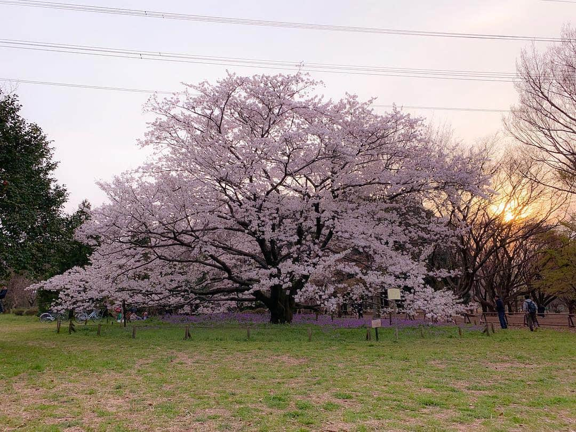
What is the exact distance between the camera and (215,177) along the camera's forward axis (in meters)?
17.2

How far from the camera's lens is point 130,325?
2286 cm

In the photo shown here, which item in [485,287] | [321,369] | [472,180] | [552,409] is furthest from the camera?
[485,287]

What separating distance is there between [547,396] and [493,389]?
92 centimetres

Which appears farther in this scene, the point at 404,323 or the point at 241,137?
the point at 404,323

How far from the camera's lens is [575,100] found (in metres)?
19.5

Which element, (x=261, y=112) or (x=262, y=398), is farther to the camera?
(x=261, y=112)

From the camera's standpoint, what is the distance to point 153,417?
6.29 meters

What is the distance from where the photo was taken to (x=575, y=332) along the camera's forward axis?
20.0 meters

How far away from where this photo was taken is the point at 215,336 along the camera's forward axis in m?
16.8

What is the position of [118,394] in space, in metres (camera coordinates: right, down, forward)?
(-3.17, 3.34, 7.71)

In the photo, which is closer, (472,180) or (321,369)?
(321,369)

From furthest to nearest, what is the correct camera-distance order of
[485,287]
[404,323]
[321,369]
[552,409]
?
[485,287]
[404,323]
[321,369]
[552,409]

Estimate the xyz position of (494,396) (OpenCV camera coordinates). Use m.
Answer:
(3.71, 3.23, 7.39)

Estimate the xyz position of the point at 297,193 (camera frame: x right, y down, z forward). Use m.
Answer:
(0.42, -1.00, 18.66)

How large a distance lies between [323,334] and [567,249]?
1652 cm

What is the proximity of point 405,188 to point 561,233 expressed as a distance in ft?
61.6

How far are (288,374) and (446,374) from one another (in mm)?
3641

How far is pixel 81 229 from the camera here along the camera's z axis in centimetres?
1966

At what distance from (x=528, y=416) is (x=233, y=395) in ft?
15.9

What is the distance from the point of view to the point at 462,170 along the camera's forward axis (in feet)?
58.3

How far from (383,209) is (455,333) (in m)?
6.36

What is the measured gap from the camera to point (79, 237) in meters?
19.9
